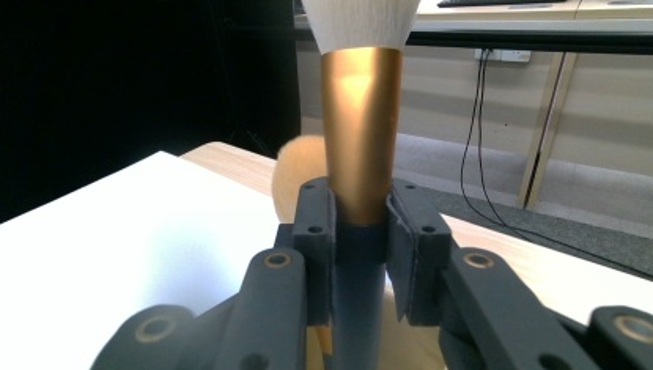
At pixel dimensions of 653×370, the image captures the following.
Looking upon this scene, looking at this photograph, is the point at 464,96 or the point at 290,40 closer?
the point at 290,40

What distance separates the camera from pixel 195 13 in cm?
117.7

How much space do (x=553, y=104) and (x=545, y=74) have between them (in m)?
0.105

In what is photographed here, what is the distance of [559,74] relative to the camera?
1084mm

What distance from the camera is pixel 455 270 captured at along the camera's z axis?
6.8 centimetres

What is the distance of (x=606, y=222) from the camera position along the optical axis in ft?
4.145

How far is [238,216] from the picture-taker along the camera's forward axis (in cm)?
40.2

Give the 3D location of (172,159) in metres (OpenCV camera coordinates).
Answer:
(-0.248, -0.041, 0.549)

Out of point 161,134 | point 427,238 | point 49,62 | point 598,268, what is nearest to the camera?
point 427,238

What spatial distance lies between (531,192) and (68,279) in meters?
1.467

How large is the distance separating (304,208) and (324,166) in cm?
5.2

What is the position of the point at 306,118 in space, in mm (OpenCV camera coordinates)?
(-95, -310, 1605)

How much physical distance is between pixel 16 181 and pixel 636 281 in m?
1.177

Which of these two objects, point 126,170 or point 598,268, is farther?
point 126,170

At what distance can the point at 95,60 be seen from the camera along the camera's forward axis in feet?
3.051

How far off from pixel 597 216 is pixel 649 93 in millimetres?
486

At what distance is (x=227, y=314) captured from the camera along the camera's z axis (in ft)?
0.210

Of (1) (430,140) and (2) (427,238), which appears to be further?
(1) (430,140)

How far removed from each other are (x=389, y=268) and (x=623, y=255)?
1499 mm

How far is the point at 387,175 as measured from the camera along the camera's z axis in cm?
9.2

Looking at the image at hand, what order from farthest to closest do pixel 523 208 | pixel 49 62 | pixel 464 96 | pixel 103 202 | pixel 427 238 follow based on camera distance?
pixel 523 208, pixel 464 96, pixel 49 62, pixel 103 202, pixel 427 238

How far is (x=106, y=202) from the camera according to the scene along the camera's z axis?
0.458 meters

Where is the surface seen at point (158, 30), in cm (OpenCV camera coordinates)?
(-52.5, -48.1, 106.0)
